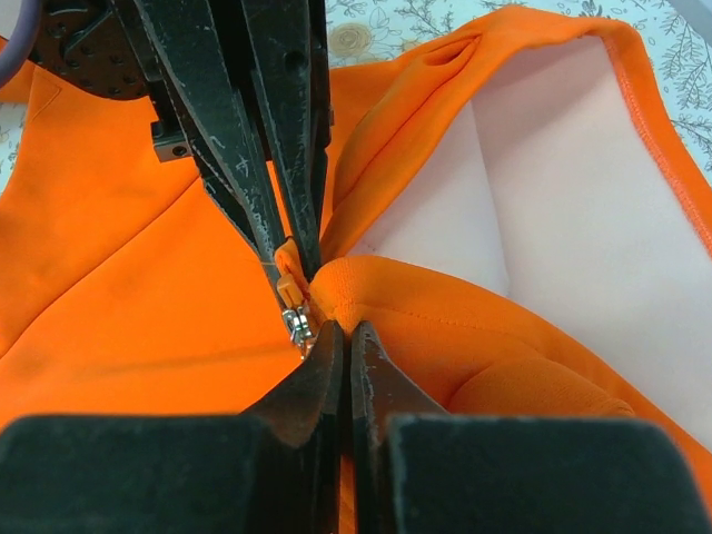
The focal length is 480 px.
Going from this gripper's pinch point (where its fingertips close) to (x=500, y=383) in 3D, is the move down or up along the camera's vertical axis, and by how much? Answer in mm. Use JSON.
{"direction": "down", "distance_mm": 19}

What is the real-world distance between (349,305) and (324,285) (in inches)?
0.43

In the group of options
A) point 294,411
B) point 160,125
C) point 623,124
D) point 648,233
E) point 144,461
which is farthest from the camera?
point 623,124

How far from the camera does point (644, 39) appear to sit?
36.8 cm

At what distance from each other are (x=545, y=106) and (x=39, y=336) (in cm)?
38.2

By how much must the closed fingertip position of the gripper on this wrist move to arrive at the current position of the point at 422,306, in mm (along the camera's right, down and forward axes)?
(24, -7, 8)

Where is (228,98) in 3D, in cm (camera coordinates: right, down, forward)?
(-4.1, -5.4, 15.4)

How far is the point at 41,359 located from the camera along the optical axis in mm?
305

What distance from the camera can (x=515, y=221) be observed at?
0.32 meters

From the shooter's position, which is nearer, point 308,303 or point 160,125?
point 308,303

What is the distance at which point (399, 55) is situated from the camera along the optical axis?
1.273 feet

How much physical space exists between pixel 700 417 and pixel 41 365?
391 millimetres

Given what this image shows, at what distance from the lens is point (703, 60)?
351 mm

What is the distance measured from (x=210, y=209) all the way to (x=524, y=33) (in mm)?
228

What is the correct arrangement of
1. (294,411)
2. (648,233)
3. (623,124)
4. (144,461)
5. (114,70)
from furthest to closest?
(623,124) > (648,233) > (114,70) > (294,411) > (144,461)

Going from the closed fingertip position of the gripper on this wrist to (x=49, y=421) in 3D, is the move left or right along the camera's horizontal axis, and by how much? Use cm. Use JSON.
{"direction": "left", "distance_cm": 2.0}

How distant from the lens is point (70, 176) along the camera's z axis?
0.36 m

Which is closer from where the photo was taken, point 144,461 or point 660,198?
point 144,461

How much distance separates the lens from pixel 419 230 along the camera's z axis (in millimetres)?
255

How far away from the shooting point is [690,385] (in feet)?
0.87

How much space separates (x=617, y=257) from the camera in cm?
29.9

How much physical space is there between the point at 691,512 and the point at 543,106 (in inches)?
14.21

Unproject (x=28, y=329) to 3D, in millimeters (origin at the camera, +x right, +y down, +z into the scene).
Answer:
(-217, 42, 312)

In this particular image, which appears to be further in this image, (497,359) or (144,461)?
(497,359)

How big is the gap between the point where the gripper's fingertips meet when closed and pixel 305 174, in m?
0.06

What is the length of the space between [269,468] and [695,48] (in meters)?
0.45

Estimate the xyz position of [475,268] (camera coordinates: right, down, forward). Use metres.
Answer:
(0.064, 0.001, 0.259)
